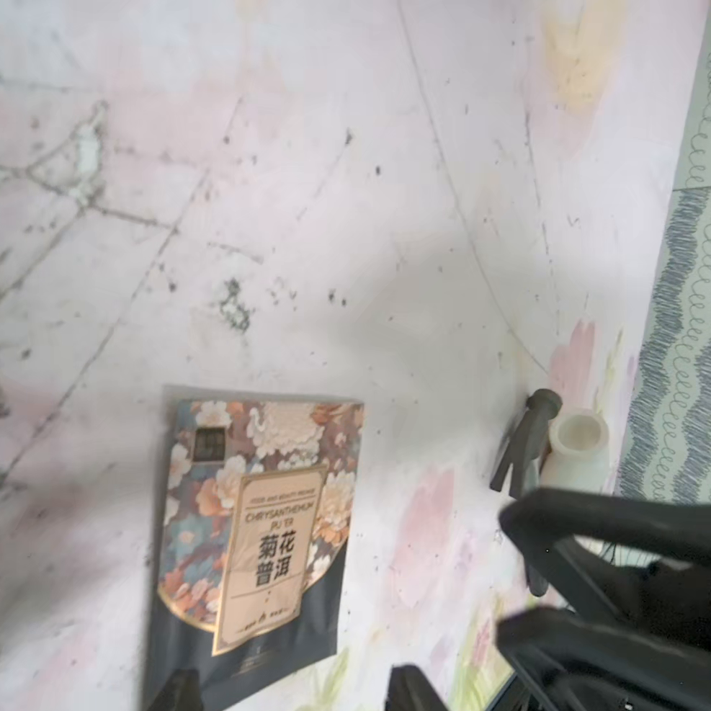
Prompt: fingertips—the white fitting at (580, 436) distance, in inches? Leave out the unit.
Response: 11.8

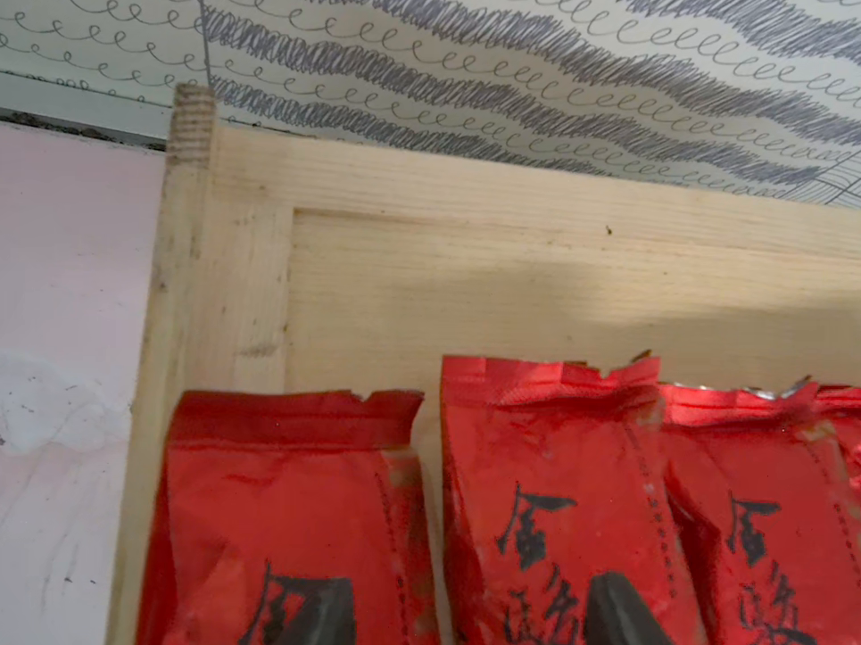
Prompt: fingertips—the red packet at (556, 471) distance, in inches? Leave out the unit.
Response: 1.3

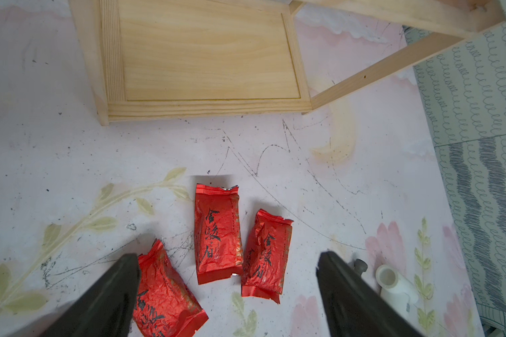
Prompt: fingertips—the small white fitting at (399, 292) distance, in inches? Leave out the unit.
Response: 15.7

